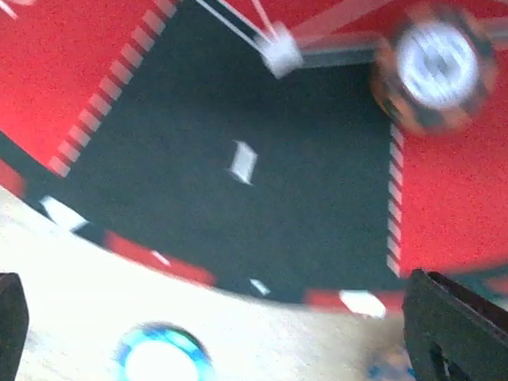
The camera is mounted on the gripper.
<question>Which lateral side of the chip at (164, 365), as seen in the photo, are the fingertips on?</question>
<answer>right</answer>
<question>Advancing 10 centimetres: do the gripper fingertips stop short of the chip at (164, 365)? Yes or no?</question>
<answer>no</answer>
